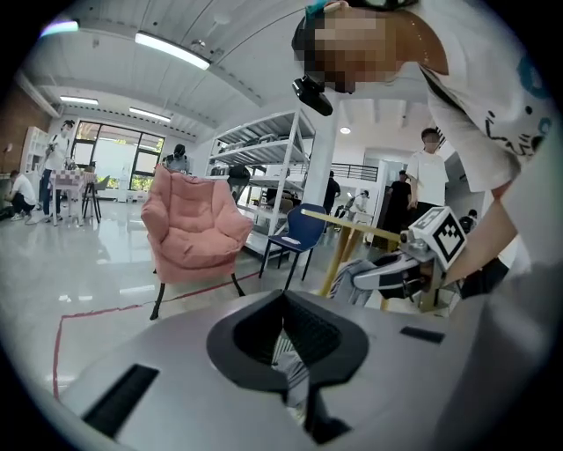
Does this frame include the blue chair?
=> Yes
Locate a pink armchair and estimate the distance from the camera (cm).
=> (194, 229), 91 centimeters
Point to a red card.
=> There isn't a red card in this view.
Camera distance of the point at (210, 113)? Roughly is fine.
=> Approximately 280 centimeters
